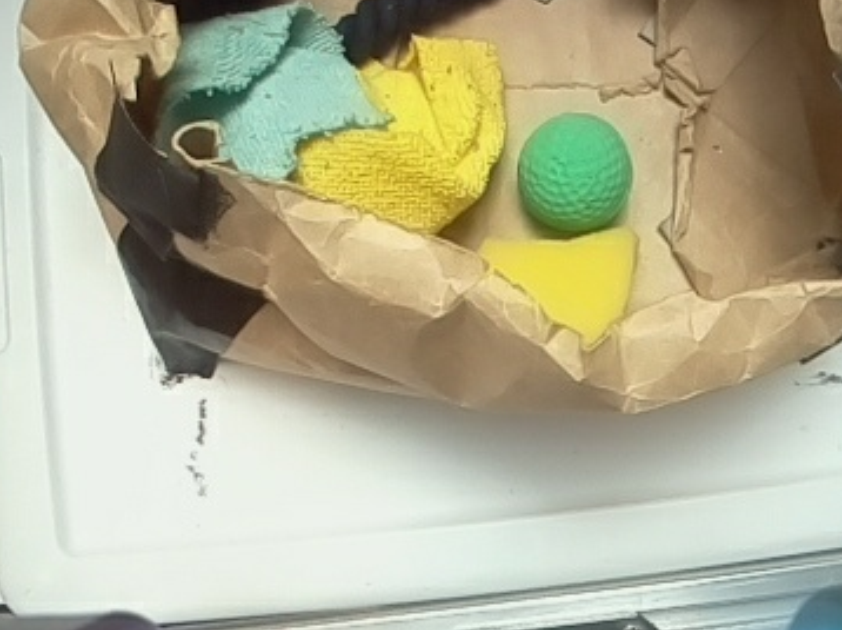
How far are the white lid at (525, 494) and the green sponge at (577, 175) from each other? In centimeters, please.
11.2 cm
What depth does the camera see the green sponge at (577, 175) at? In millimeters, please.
260 mm
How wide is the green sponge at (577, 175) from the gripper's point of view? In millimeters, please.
39 mm
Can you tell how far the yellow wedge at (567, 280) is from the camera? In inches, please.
10.2 in
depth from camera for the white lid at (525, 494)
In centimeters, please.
27.8 cm
